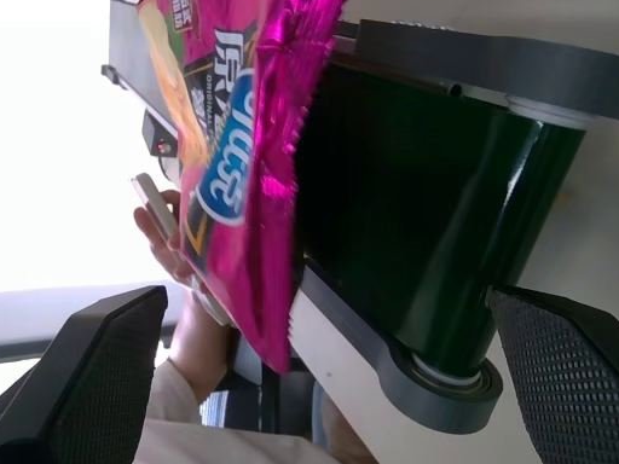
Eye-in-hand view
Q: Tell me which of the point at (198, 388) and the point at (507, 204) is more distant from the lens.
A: point at (198, 388)
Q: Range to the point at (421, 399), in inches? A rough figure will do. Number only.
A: 5
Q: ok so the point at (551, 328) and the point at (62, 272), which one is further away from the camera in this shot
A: point at (62, 272)
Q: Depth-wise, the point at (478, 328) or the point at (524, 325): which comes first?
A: point at (524, 325)
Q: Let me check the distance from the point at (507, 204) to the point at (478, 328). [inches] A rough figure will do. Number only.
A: 1
